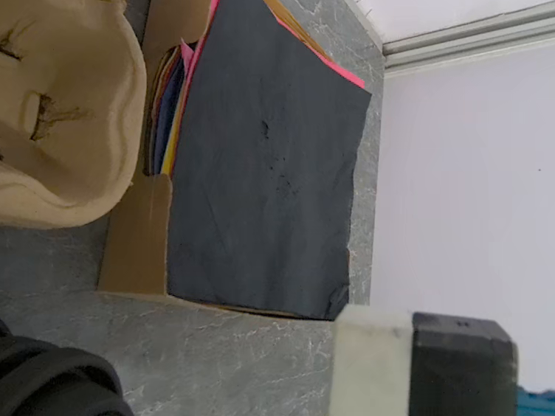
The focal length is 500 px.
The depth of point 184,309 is 35 centimetres.
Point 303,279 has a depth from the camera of 38 centimetres.
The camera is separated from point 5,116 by 24 centimetres.
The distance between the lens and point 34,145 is 24 centimetres.
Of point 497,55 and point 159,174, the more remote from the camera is point 497,55.
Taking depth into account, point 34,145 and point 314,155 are 21 centimetres apart.
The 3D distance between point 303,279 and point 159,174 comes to 15 centimetres.
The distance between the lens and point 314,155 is 40 centimetres.
